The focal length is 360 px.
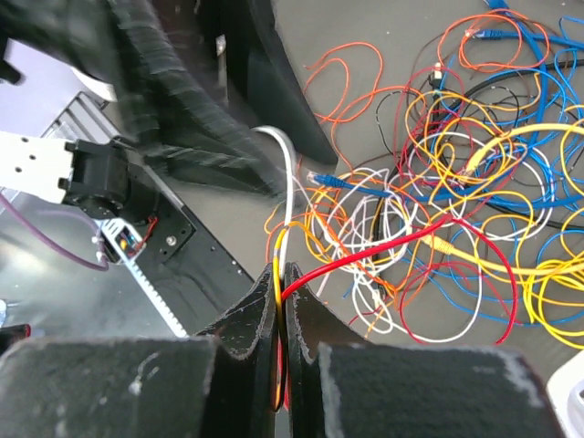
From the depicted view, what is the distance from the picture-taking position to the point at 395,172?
439mm

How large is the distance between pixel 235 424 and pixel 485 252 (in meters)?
0.41

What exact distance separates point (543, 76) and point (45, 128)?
816mm

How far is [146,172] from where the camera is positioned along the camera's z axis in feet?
1.84

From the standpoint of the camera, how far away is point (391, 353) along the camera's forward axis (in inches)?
1.30

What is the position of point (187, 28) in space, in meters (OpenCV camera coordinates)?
(-0.041, -0.075, 0.137)

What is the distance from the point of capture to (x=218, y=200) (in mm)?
522

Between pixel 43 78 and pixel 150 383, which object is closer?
pixel 150 383

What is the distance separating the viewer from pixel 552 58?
1.359ft

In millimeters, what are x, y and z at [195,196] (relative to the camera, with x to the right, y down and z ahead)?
(-145, -38, 538)

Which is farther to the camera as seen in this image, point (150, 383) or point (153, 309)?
point (153, 309)

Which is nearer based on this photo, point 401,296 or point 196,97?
point 196,97

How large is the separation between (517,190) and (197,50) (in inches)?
15.02

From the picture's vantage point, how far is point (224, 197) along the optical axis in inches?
20.43

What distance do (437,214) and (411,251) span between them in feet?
0.17

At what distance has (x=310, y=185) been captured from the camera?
0.47 metres

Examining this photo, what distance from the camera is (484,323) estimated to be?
1.225ft
